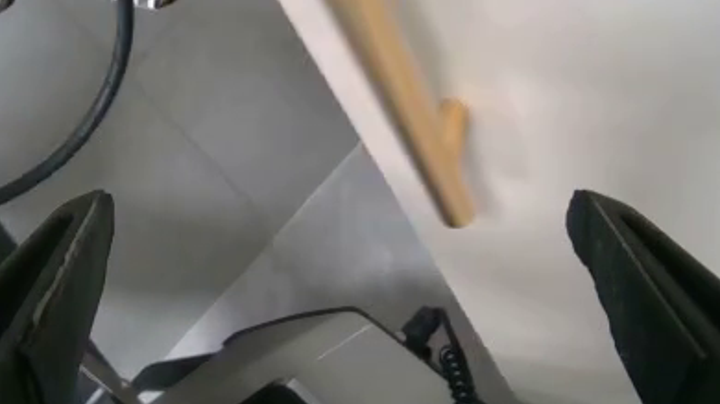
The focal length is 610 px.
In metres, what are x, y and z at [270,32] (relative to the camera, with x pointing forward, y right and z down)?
(0.792, -0.120, -0.223)

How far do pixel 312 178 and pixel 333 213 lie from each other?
70 millimetres

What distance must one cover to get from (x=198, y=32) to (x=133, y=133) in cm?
15.0

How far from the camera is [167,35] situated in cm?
70.5

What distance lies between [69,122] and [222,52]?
20.8 centimetres

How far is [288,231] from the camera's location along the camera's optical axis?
3.153 ft

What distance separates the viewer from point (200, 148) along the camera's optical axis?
0.807 metres

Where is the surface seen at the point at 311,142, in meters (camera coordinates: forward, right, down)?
(0.928, -0.078, -0.090)

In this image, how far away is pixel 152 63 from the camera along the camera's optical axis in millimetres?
710

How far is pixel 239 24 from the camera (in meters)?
0.758

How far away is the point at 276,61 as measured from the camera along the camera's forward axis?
81.9 centimetres

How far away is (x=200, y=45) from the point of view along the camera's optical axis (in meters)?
0.738

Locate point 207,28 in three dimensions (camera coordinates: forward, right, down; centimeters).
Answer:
(73.3, -18.9, -21.3)

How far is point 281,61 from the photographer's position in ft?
2.707

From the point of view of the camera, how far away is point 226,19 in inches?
29.25
